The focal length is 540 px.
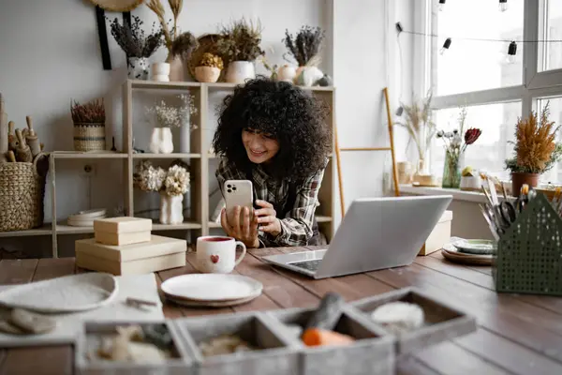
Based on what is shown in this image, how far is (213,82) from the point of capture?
324cm

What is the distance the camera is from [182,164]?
338cm

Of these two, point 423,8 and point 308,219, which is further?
point 423,8

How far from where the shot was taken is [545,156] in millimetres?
2582

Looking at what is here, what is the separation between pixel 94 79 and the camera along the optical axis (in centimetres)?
335

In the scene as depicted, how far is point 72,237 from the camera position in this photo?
11.0 feet

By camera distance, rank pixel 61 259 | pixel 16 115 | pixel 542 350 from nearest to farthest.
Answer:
1. pixel 542 350
2. pixel 61 259
3. pixel 16 115

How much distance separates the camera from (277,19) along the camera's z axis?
371cm

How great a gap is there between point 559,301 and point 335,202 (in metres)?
2.65

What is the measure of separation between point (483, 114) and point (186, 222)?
2.01m

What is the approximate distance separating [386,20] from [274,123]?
2064mm

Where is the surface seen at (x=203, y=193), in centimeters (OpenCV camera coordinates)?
(-46, 4, 320)

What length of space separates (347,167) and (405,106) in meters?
0.62

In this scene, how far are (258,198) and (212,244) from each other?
102 cm

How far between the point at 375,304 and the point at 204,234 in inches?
94.5

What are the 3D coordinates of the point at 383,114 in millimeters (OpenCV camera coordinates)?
(748, -530, 3918)

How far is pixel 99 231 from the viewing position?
139cm

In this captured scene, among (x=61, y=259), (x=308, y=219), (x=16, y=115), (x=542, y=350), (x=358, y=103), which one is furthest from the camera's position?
(x=358, y=103)

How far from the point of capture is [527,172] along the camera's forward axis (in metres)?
2.66

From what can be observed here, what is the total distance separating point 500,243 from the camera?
124 cm

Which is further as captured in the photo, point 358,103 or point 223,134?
point 358,103

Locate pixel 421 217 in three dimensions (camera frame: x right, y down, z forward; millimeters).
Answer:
(358, 75, 1362)

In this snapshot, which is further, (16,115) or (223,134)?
(16,115)
